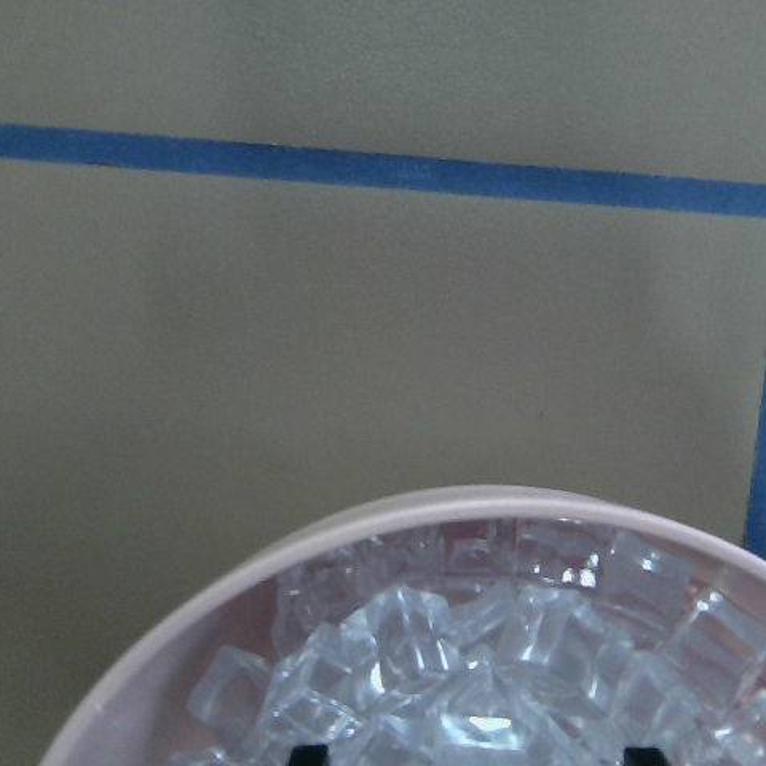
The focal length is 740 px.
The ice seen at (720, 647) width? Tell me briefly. 0.023 meters wide.
